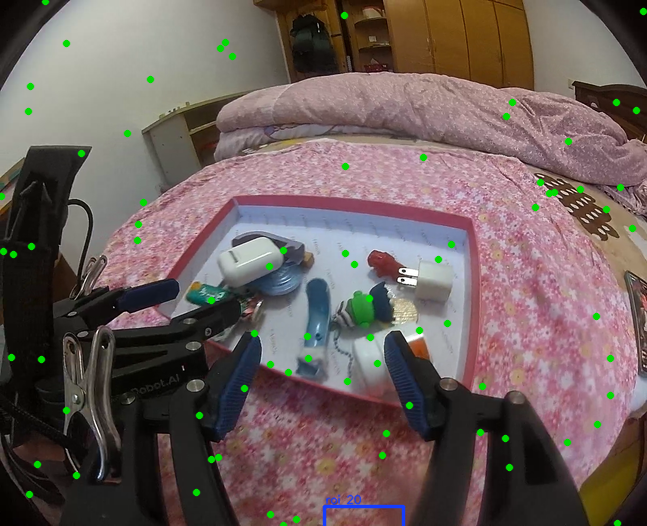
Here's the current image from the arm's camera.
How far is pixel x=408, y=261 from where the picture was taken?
roughly 22.0 centimetres
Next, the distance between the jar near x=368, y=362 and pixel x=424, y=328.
roughly 6.9 centimetres
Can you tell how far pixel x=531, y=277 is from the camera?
roughly 17.1 centimetres
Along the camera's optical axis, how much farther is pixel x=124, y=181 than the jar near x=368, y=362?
roughly 95.6 centimetres
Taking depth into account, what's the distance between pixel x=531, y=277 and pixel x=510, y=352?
roughly 7.6 centimetres
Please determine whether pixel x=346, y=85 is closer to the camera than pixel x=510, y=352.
nope
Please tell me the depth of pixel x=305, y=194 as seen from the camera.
roughly 32.2 centimetres
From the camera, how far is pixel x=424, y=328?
roughly 17.9 centimetres
